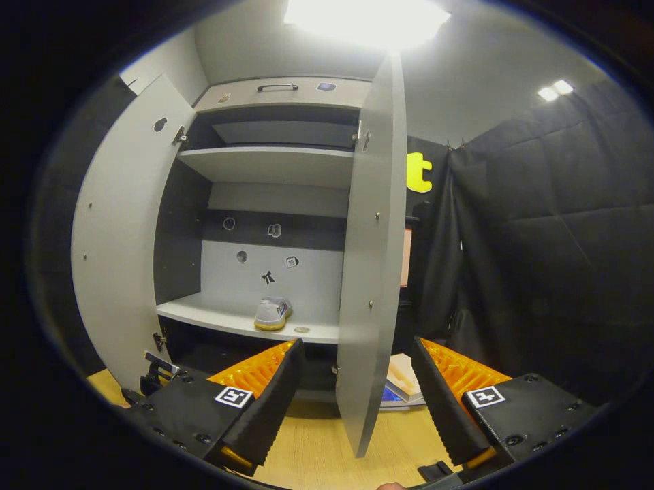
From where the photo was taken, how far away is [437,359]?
0.331 ft

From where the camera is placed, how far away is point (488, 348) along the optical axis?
2.204ft

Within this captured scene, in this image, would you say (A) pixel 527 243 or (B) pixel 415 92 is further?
(B) pixel 415 92

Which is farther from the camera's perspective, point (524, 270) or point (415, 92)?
point (415, 92)

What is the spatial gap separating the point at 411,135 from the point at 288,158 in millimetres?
932

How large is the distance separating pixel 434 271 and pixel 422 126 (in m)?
0.99

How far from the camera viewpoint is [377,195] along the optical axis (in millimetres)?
237

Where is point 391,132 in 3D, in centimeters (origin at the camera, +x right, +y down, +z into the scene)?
(6.3, -13.7, 19.5)

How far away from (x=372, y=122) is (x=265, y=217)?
511 millimetres

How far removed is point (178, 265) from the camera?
55.3 centimetres

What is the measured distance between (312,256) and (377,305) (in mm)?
519

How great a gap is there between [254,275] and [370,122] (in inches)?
23.84

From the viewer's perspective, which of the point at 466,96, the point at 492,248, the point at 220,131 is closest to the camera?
the point at 220,131

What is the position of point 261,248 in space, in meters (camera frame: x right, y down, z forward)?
(-0.219, 0.013, 0.702)

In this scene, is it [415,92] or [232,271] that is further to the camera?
[415,92]

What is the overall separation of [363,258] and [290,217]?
48.3 centimetres

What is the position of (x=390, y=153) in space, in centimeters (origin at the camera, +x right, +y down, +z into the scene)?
(6.1, -10.7, 19.7)

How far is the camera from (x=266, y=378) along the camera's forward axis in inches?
3.70

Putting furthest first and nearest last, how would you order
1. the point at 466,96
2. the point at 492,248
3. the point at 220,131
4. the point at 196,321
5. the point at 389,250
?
the point at 466,96
the point at 492,248
the point at 220,131
the point at 196,321
the point at 389,250

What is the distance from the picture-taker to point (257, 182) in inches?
27.50

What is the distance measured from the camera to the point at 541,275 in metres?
0.46

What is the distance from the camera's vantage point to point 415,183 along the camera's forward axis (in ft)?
3.45

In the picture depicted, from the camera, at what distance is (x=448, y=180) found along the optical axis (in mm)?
1050
